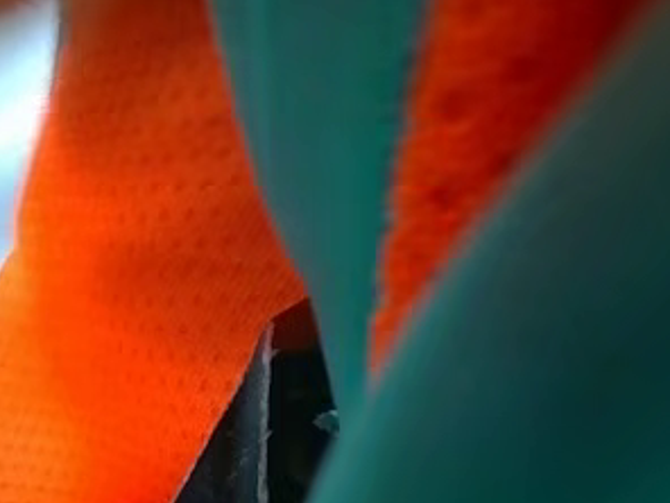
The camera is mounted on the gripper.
The distance from the camera to the point at [322, 447] is 7.1 cm.
The distance between the lens and the point at [272, 372] is 7.0 cm.
The depth offset of the point at [100, 452] relative to the point at [641, 137] is 6.6 cm.
The image puts the point at [59, 449] at a depth of 11.2 cm.
The depth of the point at [12, 463] is 11.3 cm.
